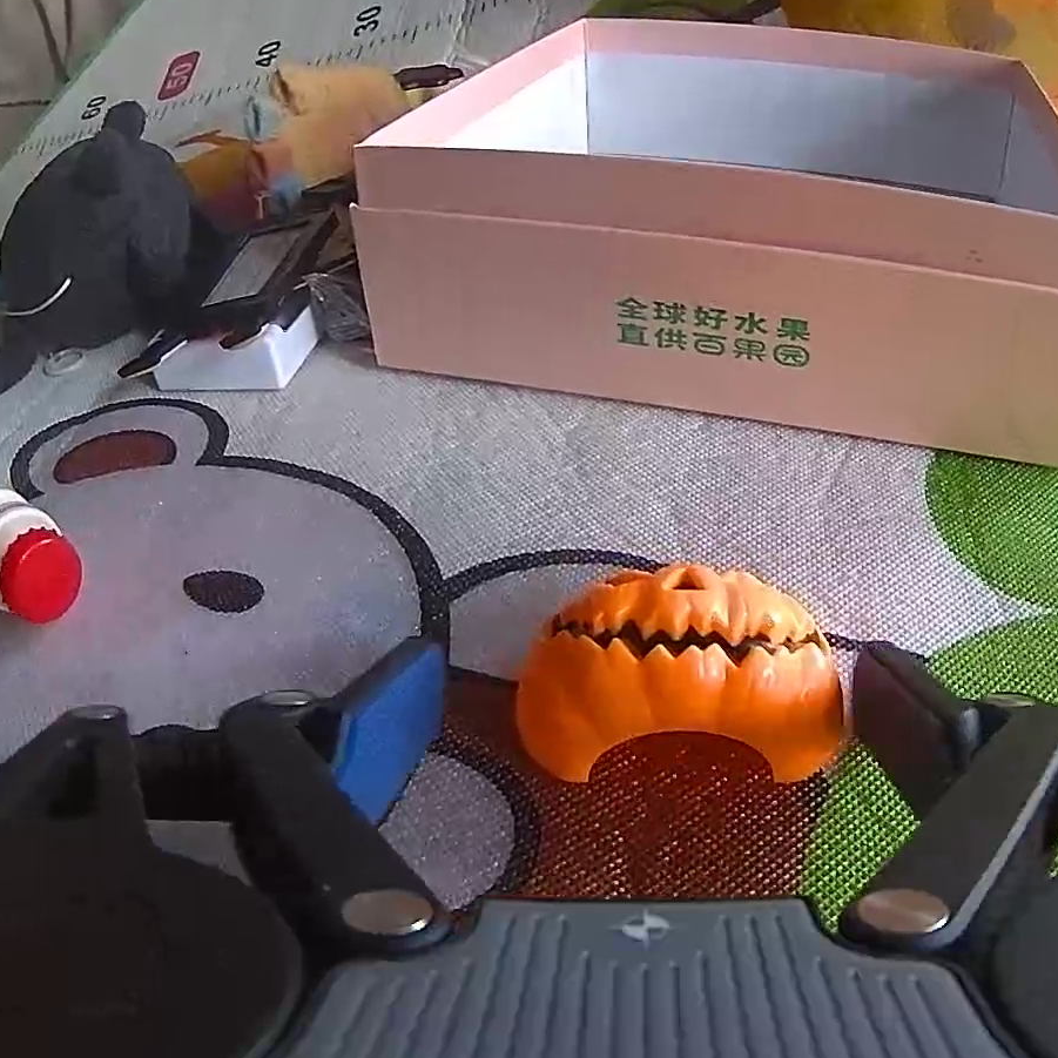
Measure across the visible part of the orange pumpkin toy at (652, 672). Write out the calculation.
True size ~ 5.3 cm
Opposite edges: (522, 672), (838, 674)
Apparent size = sqrt((838 - 522)**2 + (674 - 672)**2) = 316 px
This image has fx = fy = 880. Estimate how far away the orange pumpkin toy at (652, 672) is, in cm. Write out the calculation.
Depth = focal length * true size / apparent size = 880 * 5.3 / 316 = 14.8 cm
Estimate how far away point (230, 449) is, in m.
0.224
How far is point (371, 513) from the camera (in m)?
0.204
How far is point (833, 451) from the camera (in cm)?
22.0
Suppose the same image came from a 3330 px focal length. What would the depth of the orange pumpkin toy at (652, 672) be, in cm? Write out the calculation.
Depth = focal length * true size / apparent size = 3330 * 5.3 / 316 = 55.9 cm
